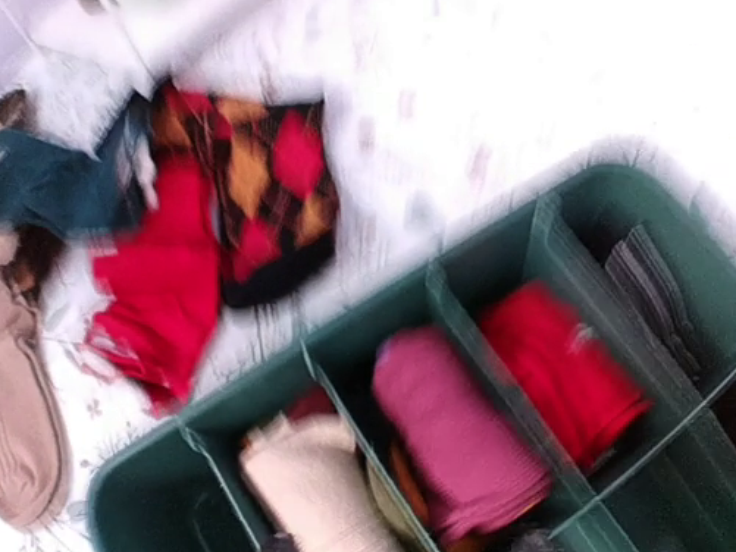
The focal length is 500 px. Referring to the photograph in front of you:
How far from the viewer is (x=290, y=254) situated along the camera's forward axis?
0.852 ft

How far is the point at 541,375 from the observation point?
0.677 feet

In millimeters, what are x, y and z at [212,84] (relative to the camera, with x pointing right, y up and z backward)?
(-137, 167, -404)

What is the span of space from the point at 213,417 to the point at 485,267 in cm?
13.9

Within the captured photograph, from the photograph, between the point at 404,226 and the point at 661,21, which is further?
the point at 661,21

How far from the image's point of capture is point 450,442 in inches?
7.47

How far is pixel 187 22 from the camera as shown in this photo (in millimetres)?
397

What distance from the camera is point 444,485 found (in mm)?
186

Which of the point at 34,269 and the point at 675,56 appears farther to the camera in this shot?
the point at 675,56

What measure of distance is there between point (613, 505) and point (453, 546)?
0.324 ft

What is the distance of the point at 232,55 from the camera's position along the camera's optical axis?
41.8 cm

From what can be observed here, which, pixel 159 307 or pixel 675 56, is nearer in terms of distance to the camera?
pixel 159 307

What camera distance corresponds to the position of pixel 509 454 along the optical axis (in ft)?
0.613

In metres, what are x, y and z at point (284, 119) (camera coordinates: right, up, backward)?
(-0.059, 0.109, -0.337)

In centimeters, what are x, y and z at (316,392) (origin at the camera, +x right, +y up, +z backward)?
(-2.4, -5.2, -22.1)

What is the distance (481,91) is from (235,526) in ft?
1.091

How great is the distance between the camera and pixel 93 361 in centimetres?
26.7

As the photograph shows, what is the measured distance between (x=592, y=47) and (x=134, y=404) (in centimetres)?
43.9

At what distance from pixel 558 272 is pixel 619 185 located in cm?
5.4

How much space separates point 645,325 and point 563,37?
10.98 inches

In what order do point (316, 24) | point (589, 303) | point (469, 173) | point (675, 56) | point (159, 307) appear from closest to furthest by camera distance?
point (589, 303) < point (159, 307) < point (469, 173) < point (675, 56) < point (316, 24)

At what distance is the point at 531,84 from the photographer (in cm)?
35.0

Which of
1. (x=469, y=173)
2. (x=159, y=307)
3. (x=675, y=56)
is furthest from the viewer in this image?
(x=675, y=56)
